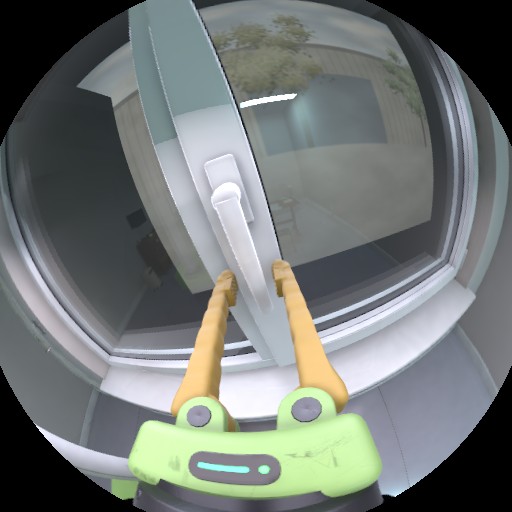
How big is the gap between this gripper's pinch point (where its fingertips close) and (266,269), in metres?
0.030

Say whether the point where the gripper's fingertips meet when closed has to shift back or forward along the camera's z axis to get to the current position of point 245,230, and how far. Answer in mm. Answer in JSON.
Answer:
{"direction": "back", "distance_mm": 50}

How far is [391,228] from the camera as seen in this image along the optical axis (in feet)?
6.805

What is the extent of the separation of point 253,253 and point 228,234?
2.5 centimetres

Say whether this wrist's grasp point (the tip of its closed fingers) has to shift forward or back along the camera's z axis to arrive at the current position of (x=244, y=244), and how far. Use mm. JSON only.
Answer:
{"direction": "back", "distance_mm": 48}

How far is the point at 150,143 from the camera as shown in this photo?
1327 millimetres

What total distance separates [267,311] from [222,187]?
4.94 inches

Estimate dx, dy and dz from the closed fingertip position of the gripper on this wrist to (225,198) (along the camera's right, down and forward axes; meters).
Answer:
(-0.020, -0.062, -0.061)

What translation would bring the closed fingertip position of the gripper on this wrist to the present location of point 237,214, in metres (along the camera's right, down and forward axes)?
(-0.011, -0.051, -0.058)

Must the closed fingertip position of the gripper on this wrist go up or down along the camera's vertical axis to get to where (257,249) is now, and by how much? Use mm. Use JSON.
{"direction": "up", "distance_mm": 29}

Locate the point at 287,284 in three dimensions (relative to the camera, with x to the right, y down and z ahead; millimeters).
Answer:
(24, 21, 123)

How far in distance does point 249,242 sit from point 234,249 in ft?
0.042

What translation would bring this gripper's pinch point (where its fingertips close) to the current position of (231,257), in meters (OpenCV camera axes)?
(-0.026, -0.020, 0.015)

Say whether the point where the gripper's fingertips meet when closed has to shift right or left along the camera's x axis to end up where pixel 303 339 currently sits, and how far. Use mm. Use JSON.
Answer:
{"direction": "right", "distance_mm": 23}

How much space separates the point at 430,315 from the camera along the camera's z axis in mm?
296

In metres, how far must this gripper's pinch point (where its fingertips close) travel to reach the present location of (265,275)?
0.033

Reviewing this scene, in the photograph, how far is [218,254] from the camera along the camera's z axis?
210 millimetres

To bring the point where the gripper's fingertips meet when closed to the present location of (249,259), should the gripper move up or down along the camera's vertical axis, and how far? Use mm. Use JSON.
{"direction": "up", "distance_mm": 19}

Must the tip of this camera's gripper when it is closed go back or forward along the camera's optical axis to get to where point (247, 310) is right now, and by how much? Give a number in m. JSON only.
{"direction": "forward", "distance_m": 0.093}

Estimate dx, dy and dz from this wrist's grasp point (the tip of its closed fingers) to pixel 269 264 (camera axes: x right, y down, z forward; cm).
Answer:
(1.7, -1.2, 2.3)
